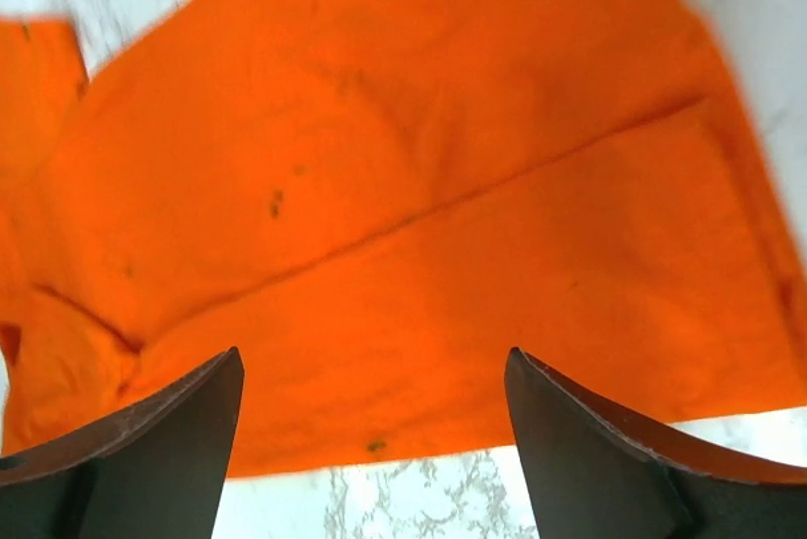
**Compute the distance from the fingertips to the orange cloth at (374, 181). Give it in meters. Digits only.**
0.158

